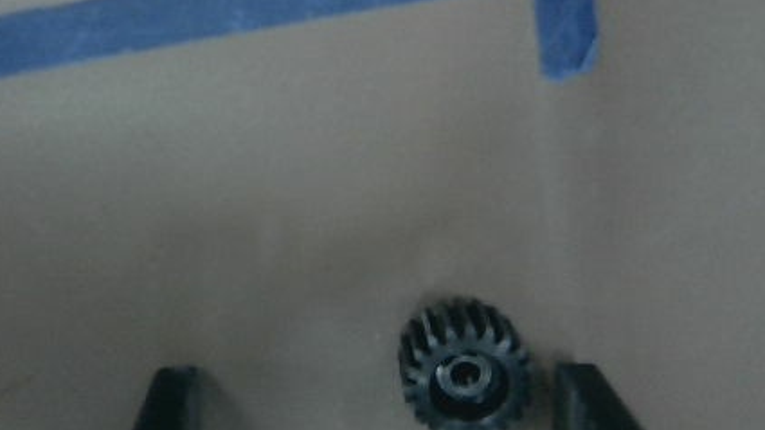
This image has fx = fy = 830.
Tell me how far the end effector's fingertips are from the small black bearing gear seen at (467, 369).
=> Approx. 1.0 inches
